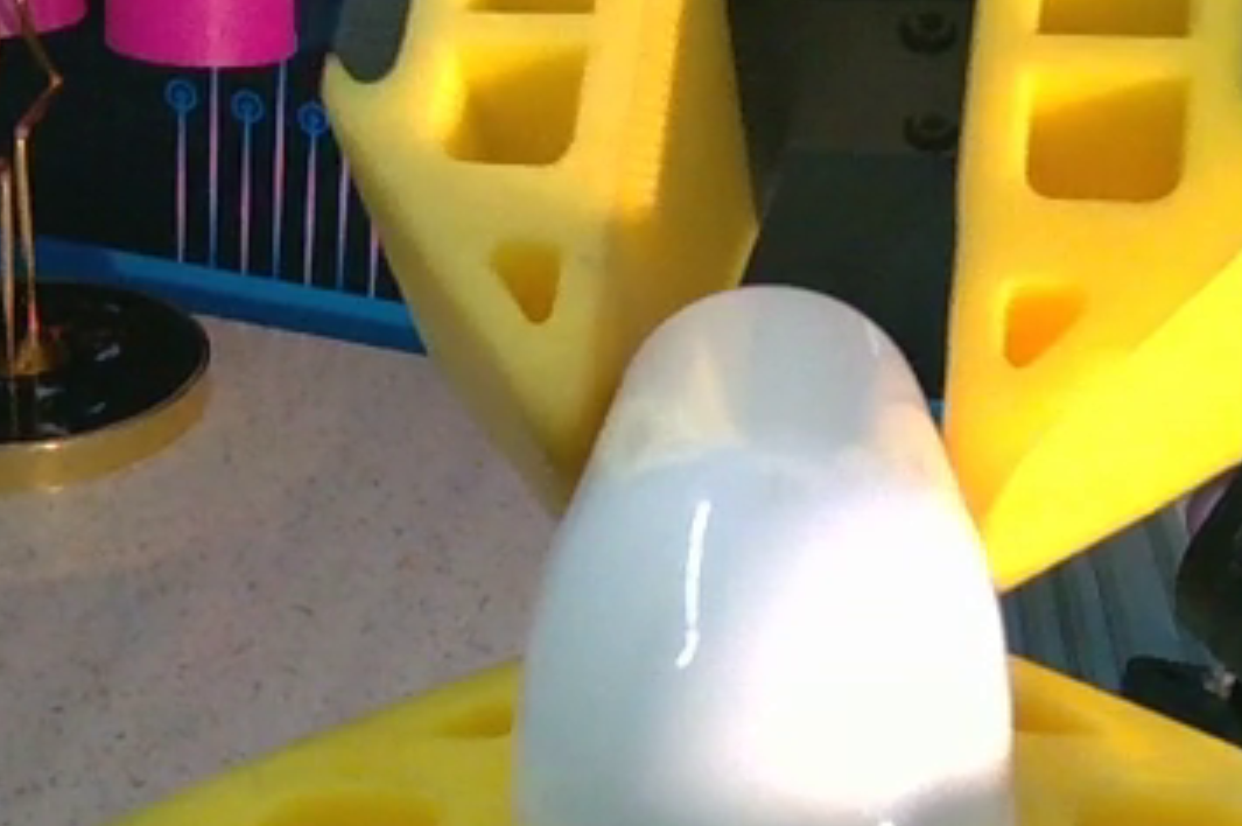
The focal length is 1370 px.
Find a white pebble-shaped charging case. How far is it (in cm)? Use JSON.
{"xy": [753, 694], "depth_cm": 5.1}
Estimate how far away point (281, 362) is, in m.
0.65
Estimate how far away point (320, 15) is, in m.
0.70
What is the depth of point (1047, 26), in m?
0.10
